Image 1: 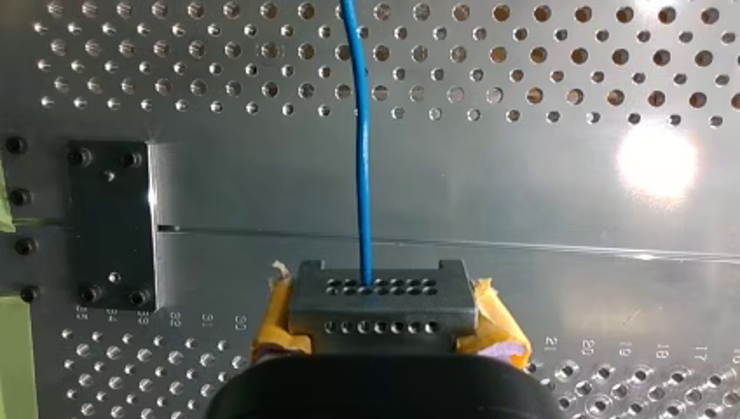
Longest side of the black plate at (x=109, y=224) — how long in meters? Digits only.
0.098
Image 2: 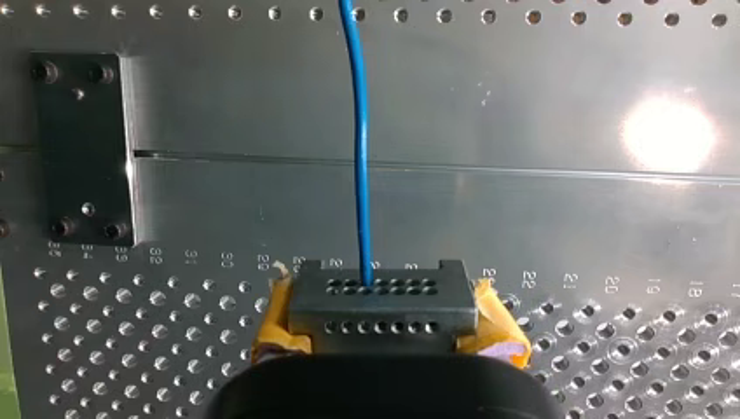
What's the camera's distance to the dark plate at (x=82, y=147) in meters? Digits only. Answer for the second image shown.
0.275
